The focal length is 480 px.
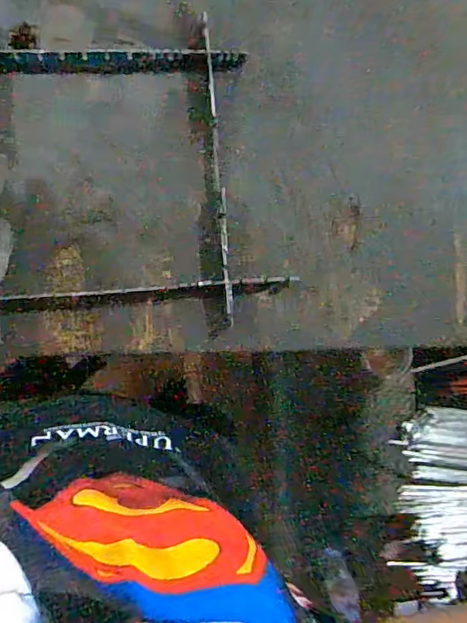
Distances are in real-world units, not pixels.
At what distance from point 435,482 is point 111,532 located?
63.1 cm

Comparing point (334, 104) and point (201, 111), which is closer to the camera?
point (334, 104)

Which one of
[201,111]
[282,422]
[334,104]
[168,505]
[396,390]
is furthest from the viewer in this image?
[282,422]

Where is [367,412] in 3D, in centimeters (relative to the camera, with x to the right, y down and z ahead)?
(22.2, 16.7, 82.3)

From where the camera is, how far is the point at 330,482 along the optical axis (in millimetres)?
935

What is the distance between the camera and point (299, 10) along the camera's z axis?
1.802 feet

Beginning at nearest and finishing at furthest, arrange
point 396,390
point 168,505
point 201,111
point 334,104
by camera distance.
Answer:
1. point 168,505
2. point 334,104
3. point 201,111
4. point 396,390

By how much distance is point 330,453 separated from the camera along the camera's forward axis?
914mm

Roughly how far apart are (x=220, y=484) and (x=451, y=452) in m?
0.47

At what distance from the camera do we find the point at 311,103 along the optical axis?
0.53 meters

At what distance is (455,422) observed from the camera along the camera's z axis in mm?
760

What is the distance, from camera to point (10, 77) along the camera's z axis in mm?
531

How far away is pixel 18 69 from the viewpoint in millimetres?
534

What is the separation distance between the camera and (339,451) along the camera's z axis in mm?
894

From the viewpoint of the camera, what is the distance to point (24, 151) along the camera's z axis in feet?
1.76

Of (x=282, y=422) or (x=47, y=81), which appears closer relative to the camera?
(x=47, y=81)

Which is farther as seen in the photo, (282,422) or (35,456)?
(282,422)

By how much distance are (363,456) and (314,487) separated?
6.24 inches

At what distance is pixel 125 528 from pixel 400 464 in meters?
0.61

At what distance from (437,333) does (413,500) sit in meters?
0.27

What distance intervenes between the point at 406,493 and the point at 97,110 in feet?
2.41

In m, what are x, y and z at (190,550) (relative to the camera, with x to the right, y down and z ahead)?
(-0.025, 0.138, 0.287)

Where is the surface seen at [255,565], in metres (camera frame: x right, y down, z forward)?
(0.012, 0.143, 0.282)
